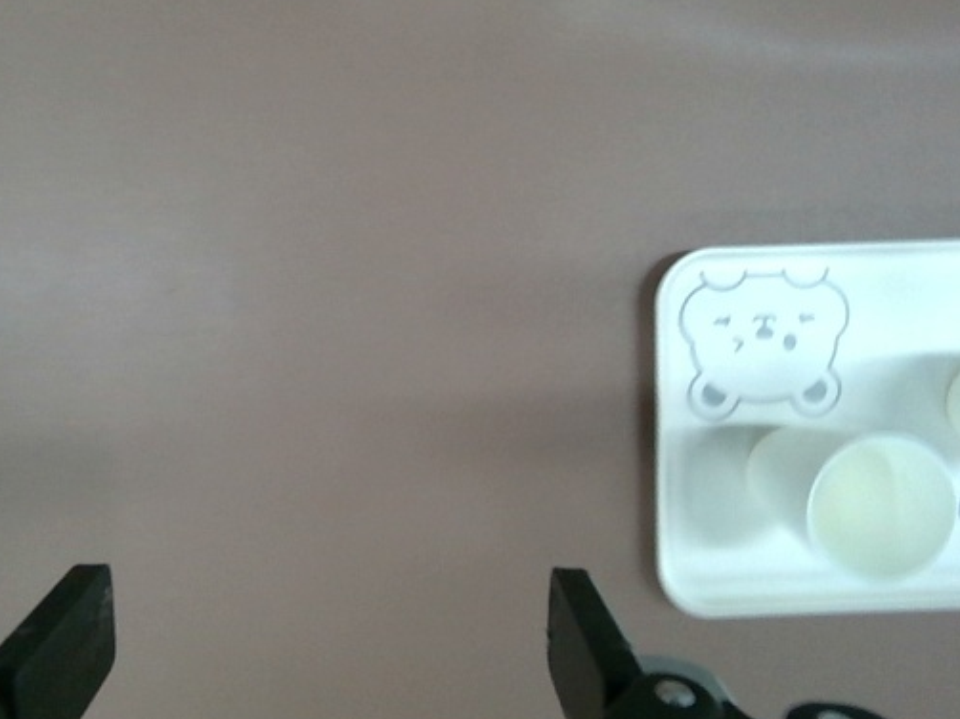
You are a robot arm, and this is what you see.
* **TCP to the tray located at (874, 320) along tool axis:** 28.6 cm
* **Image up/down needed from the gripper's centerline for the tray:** Up
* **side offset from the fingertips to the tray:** Right 31.1 cm
